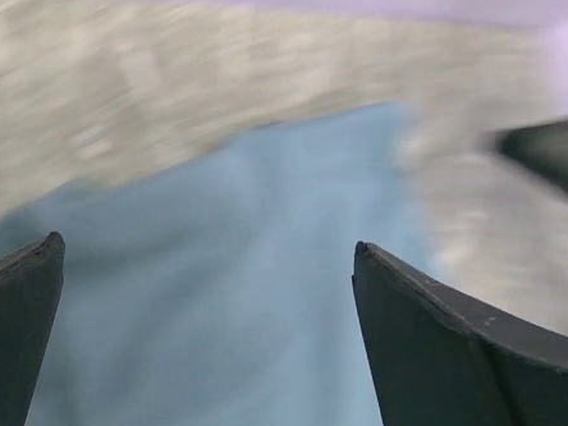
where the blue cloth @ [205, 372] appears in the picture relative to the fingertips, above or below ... Below.
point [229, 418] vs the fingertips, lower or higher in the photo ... Lower.
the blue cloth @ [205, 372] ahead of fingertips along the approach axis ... 2.0 centimeters.
